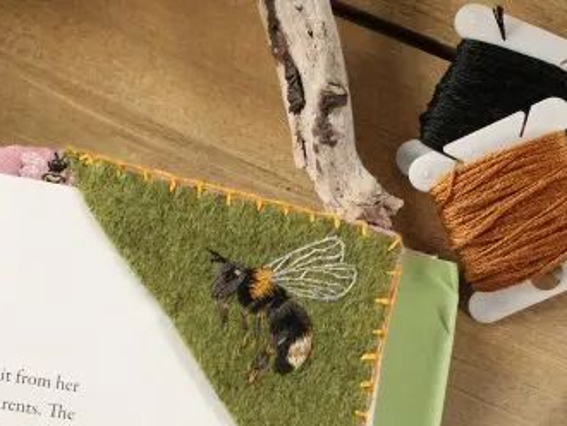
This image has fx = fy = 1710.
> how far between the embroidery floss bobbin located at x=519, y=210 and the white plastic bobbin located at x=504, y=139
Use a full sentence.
The 3D distance between the embroidery floss bobbin located at x=519, y=210 and the white plastic bobbin located at x=504, y=139 comes to 1.5 cm.
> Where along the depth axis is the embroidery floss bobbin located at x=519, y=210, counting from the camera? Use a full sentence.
In this image, the depth of the embroidery floss bobbin located at x=519, y=210 is roughly 34.9 cm.
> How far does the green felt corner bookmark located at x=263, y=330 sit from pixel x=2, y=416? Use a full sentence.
Pixel x=2, y=416 and the green felt corner bookmark located at x=263, y=330 are 5.5 cm apart.
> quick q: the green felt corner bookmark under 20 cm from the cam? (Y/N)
N
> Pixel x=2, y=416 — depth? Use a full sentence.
The range from the camera to pixel x=2, y=416 is 33.9 cm.
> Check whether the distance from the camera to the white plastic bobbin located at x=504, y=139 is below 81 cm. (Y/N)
Y
